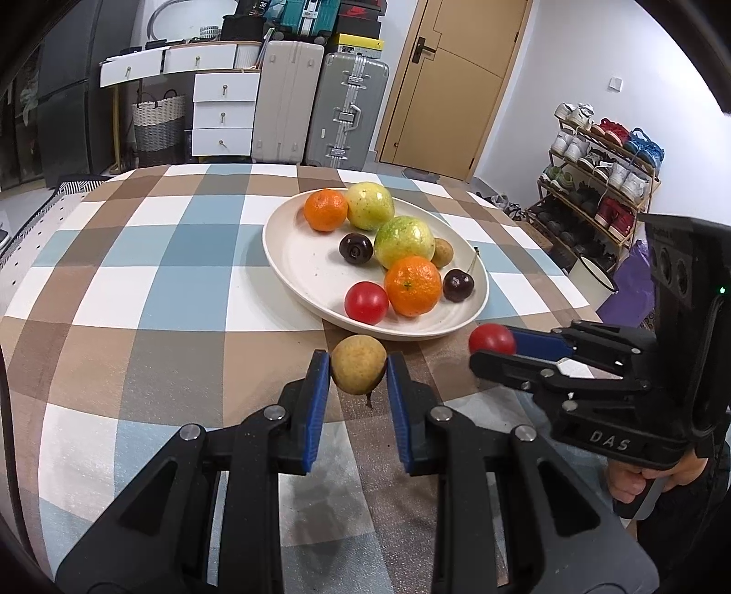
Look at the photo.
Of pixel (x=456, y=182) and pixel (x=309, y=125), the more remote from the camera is pixel (x=456, y=182).
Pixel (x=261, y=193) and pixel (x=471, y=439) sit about 13 inches from each other.
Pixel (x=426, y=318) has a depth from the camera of 8 inches.
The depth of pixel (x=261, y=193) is 12 inches.
